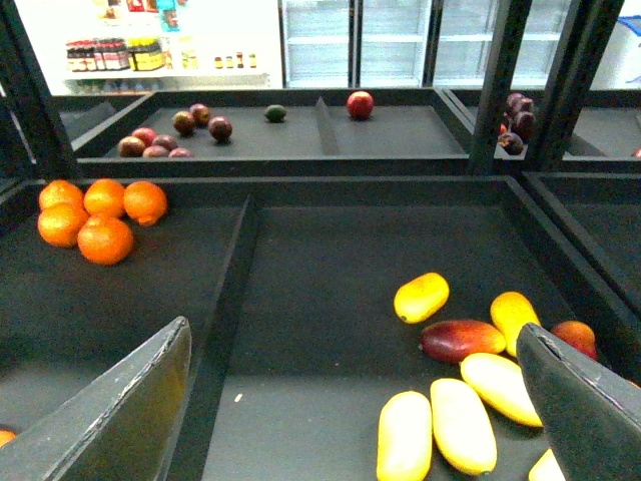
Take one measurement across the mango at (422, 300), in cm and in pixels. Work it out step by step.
Real span ≈ 6.5 cm
Opposite edges: (412, 280), (430, 316)
Span in pixels = √((430 - 412)² + (316 - 280)²) = 40 px
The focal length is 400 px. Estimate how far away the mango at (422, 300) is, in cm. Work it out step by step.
Depth = focal length × real span / span in pixels = 400 × 6.5 / 40 = 65.0 cm
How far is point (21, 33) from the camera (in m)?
0.799
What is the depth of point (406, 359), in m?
0.589
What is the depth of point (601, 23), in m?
0.765
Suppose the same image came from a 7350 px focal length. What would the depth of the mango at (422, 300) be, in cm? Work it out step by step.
Depth = focal length × real span / span in pixels = 7350 × 6.5 / 40 = 1194.4 cm
